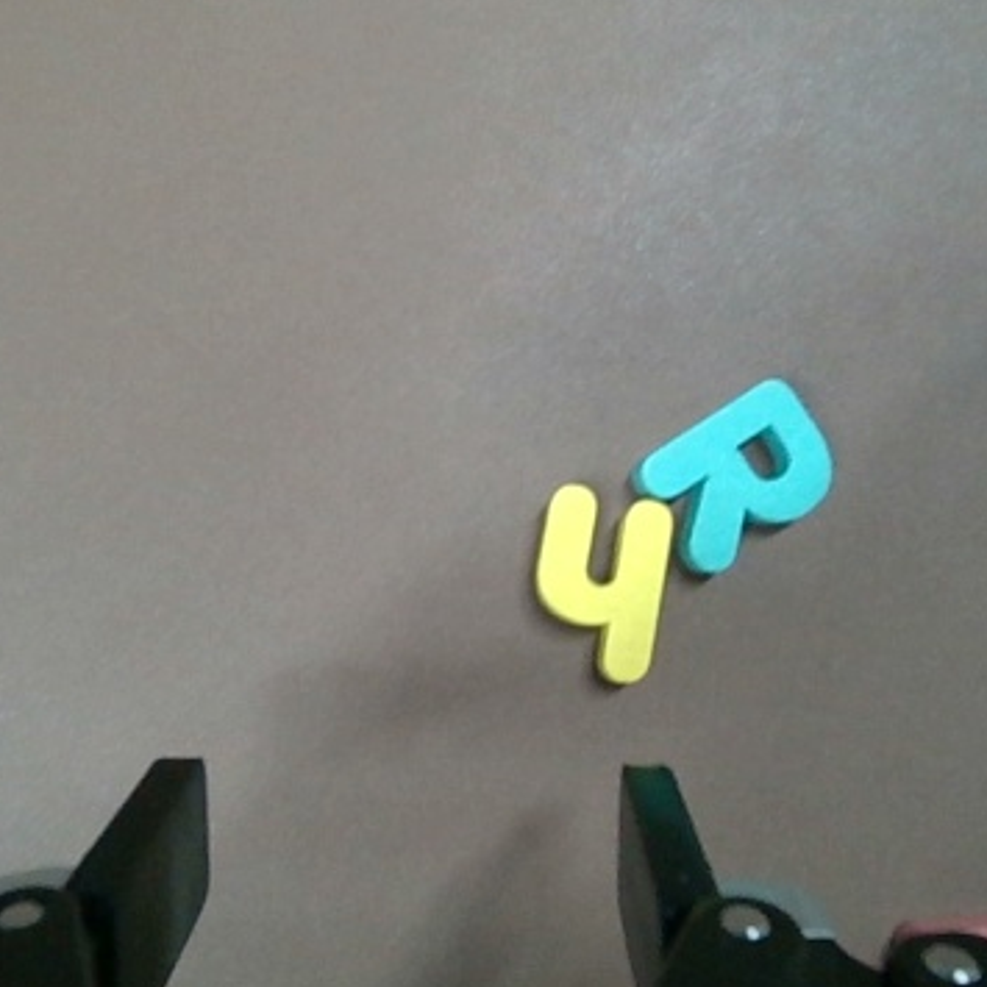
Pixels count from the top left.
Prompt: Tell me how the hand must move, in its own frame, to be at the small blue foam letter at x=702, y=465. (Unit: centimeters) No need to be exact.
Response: Right: 5 centimetres, then up: 5 centimetres, then forward: 4 centimetres.

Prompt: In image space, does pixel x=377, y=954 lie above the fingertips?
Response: No.

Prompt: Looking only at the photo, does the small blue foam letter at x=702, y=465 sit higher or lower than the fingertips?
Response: Higher.

